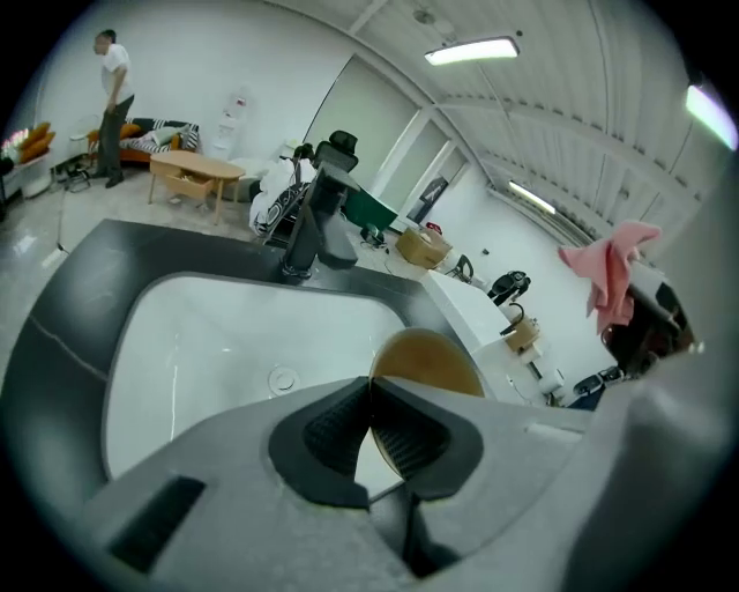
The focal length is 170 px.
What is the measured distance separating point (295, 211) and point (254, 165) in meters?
1.35

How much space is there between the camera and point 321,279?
315 mm

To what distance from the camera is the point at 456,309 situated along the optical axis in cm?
113.9

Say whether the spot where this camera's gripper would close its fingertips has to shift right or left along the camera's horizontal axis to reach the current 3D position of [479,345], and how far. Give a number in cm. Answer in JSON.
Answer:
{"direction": "right", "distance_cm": 69.0}

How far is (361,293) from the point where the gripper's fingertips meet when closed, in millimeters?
254

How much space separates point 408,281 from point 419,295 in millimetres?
56

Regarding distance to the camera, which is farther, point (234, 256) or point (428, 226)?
point (428, 226)

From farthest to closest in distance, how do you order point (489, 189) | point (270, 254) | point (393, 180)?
point (489, 189)
point (393, 180)
point (270, 254)

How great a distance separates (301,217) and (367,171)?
346.4 cm

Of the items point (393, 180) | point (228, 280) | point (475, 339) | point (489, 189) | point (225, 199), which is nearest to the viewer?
point (228, 280)

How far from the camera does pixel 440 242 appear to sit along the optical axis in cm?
304.8

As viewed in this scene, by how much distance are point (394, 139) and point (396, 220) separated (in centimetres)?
173.7

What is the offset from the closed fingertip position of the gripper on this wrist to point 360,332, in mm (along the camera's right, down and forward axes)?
(-23, 23, 202)

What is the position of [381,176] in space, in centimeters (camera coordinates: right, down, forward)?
(23.8, -219.3, 300.6)

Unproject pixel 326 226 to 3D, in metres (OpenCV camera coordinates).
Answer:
(-0.051, -0.076, 0.197)

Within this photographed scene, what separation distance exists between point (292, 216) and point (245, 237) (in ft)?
1.83

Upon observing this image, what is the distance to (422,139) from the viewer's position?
2.71 meters

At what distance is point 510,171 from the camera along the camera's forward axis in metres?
2.53

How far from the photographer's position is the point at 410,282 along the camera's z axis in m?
0.52

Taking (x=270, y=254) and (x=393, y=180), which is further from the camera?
(x=393, y=180)

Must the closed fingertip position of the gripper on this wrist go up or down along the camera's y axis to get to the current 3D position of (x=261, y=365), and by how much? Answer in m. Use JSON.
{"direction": "down", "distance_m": 0.048}

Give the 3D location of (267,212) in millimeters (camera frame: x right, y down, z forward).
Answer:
(-766, -588, 1142)

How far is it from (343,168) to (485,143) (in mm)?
3426

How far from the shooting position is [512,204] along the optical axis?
3.45 meters

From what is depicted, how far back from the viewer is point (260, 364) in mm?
201

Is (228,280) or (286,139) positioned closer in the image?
(228,280)

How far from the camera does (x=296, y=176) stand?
1.07m
